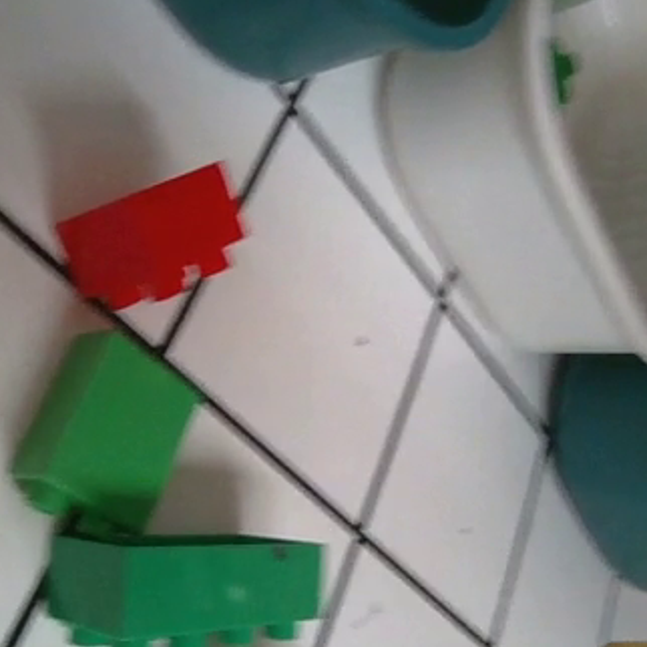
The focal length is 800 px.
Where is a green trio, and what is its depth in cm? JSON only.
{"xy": [181, 589], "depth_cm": 17.3}
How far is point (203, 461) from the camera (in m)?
0.221
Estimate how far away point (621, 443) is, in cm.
32.3
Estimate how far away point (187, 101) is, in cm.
22.3
